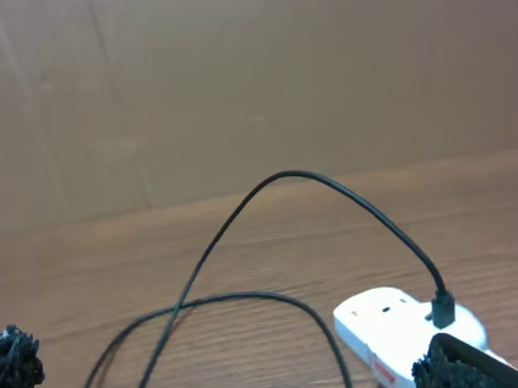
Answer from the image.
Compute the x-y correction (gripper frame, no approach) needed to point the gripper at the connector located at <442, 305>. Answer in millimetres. Right 126 millimetres, then down 84 millimetres
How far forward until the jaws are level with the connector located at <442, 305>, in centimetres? 12.3 centimetres
